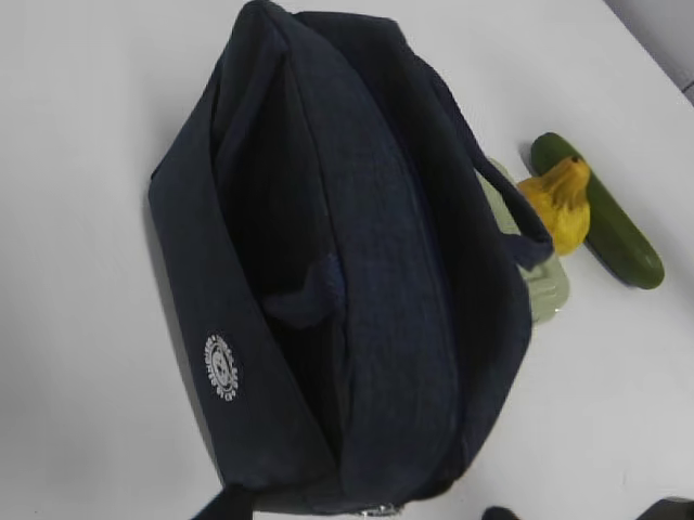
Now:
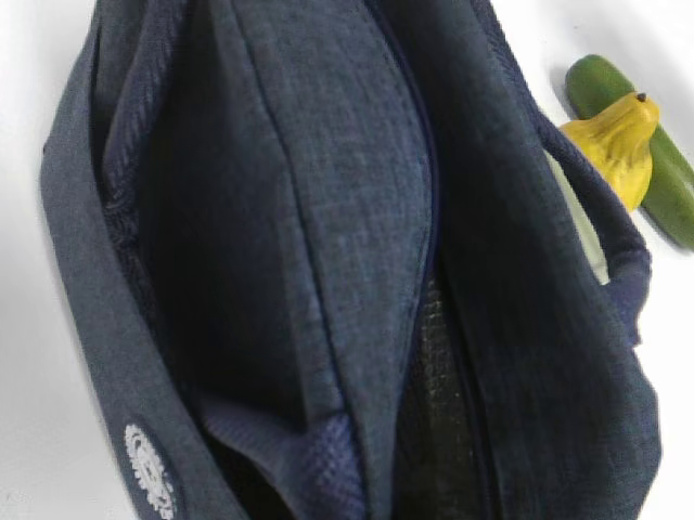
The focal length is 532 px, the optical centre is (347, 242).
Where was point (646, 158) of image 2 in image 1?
[584, 204]
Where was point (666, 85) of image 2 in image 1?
[616, 158]
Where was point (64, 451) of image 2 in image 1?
[134, 374]
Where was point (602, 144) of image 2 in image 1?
[549, 193]
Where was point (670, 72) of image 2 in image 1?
[620, 149]
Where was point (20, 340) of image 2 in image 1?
[110, 296]
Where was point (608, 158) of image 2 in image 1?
[554, 203]
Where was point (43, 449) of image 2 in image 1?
[120, 371]
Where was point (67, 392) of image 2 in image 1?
[140, 335]
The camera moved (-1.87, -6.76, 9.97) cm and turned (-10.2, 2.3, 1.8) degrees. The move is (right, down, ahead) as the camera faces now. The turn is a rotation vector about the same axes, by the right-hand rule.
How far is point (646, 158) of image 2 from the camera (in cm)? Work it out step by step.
In image 1: (584, 204)
Lens distortion: small
Corrected for the turn = (584, 204) rotated by (10.2, -2.3, -1.8) degrees = (563, 101)
Parallax in x = 563 − 646 = -83 px
Pixels from centre = 563 − 347 = 216 px
Depth = (focal length × move right − pixels from centre × move ahead) / parallax = (532 × (-1.87) − 216 × 9.97) / (-83) = (-994.84 − 2153.52) / (-83) = -3148.36 / (-83) = 37.9 cm
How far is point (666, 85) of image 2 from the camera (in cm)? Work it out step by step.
In image 1: (616, 158)
Lens distortion: small
Corrected for the turn = (616, 158) rotated by (10.2, -2.3, -1.8) degrees = (597, 51)
Parallax in x = 597 − 666 = -69 px
Pixels from centre = 597 − 347 = 250 px
Depth = (focal length × move right − pixels from centre × move ahead) / parallax = (532 × (-1.87) − 250 × 9.97) / (-69) = (-994.84 − 2492.5) / (-69) = -3487.34 / (-69) = 50.5 cm
